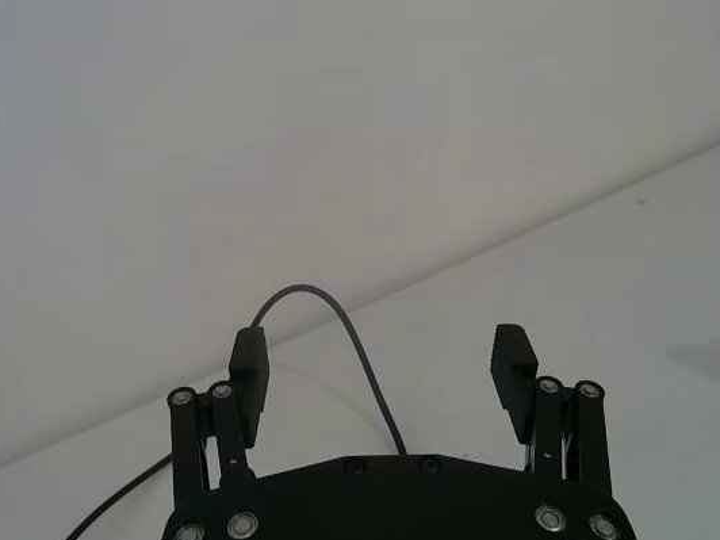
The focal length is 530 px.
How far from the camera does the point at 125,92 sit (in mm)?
325

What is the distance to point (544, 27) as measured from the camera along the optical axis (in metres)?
0.454

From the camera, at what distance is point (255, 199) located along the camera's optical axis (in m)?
0.393

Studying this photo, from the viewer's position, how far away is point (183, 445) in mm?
130

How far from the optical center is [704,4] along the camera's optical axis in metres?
0.526

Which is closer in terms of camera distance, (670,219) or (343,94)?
(343,94)

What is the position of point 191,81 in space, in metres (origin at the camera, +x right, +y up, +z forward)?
(-0.107, 0.120, 0.340)

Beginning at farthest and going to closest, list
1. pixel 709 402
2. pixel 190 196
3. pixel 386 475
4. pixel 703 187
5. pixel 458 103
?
pixel 703 187
pixel 458 103
pixel 190 196
pixel 709 402
pixel 386 475

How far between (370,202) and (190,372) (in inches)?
7.87

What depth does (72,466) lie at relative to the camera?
1.234 feet

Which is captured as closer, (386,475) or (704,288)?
(386,475)

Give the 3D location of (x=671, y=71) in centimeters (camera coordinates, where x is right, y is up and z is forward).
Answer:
(32.1, 20.5, 54.6)

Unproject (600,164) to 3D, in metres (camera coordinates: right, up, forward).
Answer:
(0.252, 0.111, 0.558)

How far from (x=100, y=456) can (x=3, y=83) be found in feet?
0.833

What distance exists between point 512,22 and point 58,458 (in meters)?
0.487

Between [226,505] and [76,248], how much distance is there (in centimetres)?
29.6

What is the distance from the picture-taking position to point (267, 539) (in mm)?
96

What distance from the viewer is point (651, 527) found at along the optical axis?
25.6 cm

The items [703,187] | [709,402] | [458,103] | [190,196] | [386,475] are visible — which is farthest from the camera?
[703,187]

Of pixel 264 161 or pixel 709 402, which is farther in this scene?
pixel 264 161

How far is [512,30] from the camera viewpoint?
1.447 ft

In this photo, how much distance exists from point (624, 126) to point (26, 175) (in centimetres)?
53.6

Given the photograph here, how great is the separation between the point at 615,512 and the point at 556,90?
18.34 inches
